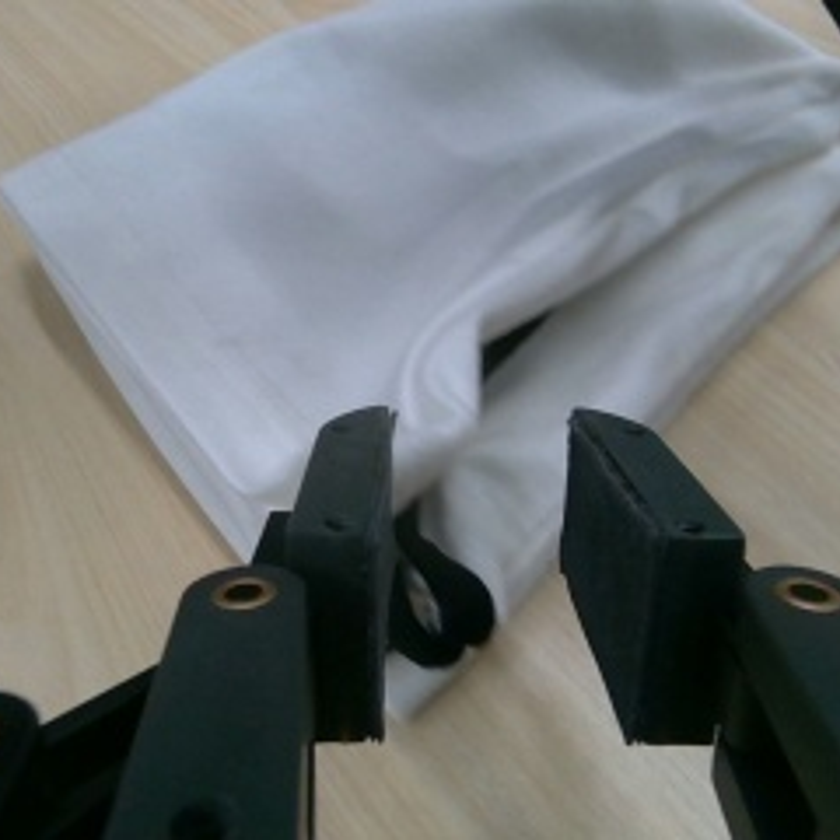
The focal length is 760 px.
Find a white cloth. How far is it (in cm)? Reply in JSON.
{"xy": [453, 166], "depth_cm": 20.0}
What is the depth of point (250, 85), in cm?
23.2
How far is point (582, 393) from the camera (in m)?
0.17
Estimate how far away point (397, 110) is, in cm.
21.4
